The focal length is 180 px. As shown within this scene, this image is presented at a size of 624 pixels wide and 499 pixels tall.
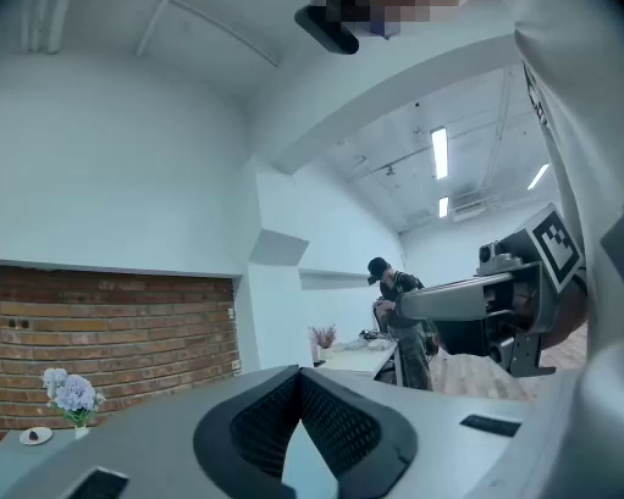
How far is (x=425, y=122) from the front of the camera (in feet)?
6.79

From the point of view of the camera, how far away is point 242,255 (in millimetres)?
994

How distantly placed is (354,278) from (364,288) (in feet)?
1.26

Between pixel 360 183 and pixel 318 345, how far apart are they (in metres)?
2.91

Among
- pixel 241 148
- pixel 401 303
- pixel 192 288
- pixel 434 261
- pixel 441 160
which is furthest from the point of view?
pixel 434 261

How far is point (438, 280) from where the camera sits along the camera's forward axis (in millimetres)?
4752

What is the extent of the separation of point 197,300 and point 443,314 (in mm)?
1035

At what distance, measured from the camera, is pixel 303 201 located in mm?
1770

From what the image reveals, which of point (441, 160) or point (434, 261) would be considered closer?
point (441, 160)

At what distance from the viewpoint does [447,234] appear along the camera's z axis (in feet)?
15.92

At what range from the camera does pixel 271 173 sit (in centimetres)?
113.2

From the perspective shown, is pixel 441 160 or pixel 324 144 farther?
pixel 441 160

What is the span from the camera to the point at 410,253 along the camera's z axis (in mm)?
5359

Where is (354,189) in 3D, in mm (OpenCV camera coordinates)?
(784, -1108, 3350)

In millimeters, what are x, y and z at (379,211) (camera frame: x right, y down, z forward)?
(1624, -937, 4393)

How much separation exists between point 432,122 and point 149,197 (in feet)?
10.19

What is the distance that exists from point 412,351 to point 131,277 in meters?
1.98

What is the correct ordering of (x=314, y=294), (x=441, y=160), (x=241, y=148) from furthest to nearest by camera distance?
1. (x=441, y=160)
2. (x=314, y=294)
3. (x=241, y=148)

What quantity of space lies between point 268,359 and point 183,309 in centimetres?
51.3

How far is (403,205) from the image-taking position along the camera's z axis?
432.7cm

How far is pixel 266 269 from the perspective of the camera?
3.502 feet

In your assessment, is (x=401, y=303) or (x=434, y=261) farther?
(x=434, y=261)

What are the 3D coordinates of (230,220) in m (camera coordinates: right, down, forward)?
(-0.472, -0.178, 1.021)
